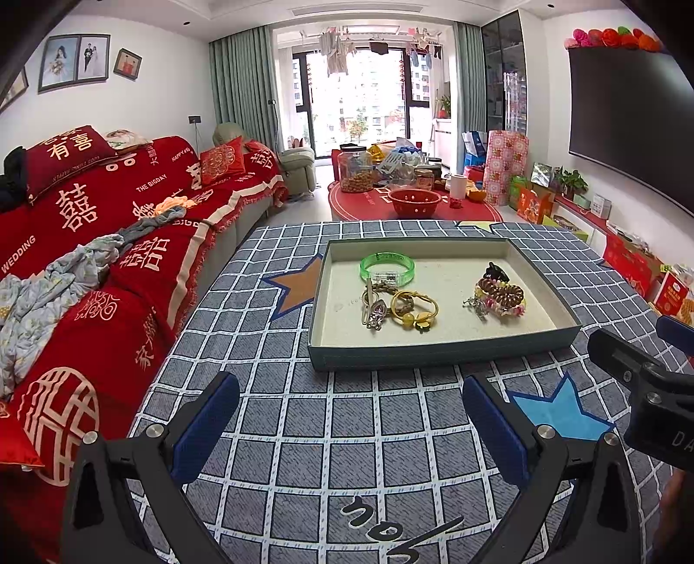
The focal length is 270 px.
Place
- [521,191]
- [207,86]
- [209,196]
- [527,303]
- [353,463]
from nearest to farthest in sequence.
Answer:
[353,463], [527,303], [209,196], [521,191], [207,86]

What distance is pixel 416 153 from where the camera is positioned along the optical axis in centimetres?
125.3

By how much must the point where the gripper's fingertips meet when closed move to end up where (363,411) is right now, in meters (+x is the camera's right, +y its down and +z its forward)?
(0.011, 0.060, 0.077)

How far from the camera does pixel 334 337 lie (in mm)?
276

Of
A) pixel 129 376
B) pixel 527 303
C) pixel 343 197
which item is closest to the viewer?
pixel 527 303

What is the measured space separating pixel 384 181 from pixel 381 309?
1087 mm

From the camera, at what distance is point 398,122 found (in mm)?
3908

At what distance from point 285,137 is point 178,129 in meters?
1.596

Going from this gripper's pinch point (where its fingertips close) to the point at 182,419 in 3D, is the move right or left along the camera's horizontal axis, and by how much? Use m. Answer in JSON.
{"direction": "left", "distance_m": 0.054}

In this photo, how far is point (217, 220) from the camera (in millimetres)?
1136

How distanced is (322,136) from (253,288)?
4657 mm

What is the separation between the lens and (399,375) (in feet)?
0.768

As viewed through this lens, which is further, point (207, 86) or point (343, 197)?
point (207, 86)

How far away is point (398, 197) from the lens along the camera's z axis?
2.927 ft

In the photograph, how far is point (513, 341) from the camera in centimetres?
21.5

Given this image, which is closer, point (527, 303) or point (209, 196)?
point (527, 303)

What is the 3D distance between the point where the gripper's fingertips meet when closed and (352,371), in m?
0.116

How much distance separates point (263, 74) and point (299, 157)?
1.510 meters

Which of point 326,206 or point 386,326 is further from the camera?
point 326,206

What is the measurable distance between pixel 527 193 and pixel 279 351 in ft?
8.293

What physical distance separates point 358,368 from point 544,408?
18.2 cm

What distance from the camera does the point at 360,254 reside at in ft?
1.295

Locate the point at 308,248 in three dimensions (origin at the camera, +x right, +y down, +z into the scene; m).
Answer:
(-0.072, -0.084, 0.453)

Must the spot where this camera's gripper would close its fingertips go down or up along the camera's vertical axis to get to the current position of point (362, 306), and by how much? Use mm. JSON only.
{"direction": "up", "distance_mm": 24}

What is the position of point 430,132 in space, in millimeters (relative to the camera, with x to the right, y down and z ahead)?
(1420, -2900, 3950)

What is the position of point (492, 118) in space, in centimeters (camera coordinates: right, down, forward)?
(174.4, -219.1, 241.1)

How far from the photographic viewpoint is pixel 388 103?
3.669 metres
